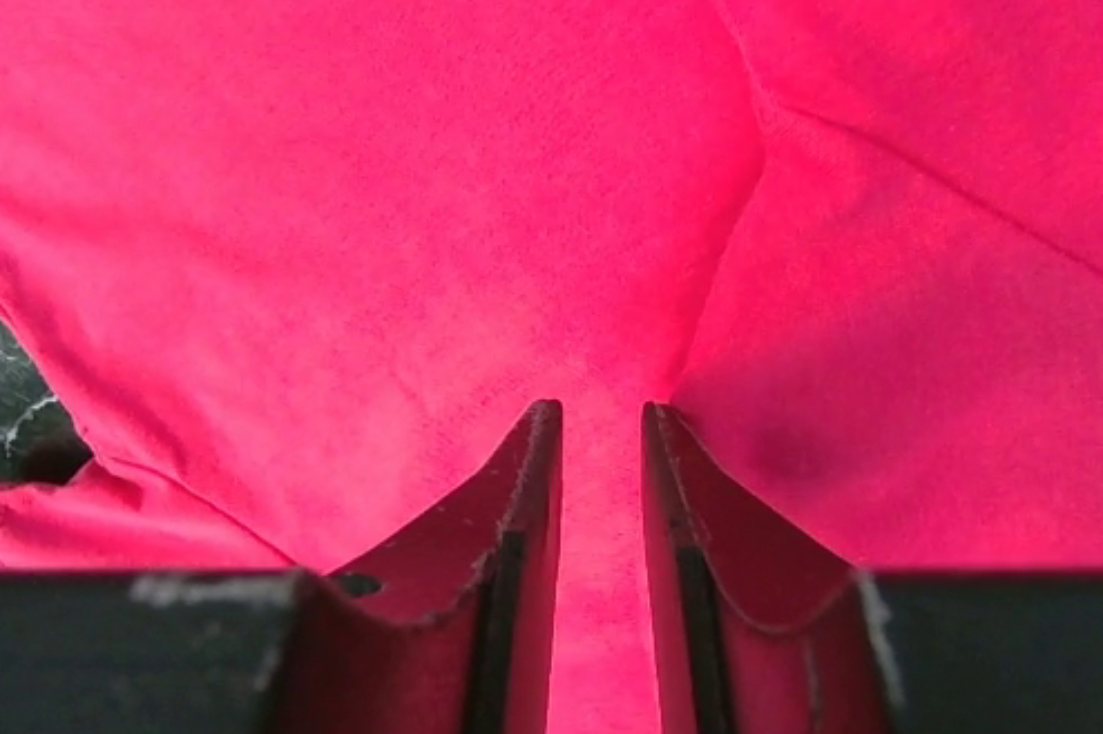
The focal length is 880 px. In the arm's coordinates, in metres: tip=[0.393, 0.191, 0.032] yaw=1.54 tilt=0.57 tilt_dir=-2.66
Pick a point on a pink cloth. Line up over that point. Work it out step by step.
Pink cloth: at (851, 110)
Where the gripper would land: (635, 367)
Gap right in the image ~ 0.036 m
Gap up in the image ~ 0.052 m
Image right, in the arm's axes = (cos(yaw), sin(yaw)) = (cos(1.54), sin(1.54)) = (0.031, 1.000)
Image up, in the arm's axes = (-sin(yaw), cos(yaw)) = (-1.000, 0.031)
Move = gap right * image right + gap up * image up = 0.036 * (0.031, 1.000) + 0.052 * (-1.000, 0.031) = (-0.051, 0.038) m
Target = tip + move = (0.393, 0.191) + (-0.051, 0.038) = (0.342, 0.229) m
Distance to move = sqrt((-0.051)**2 + 0.038**2) = 0.064 m
Already lined up (within 0.02 m)? 0.064 >= 0.02, so no
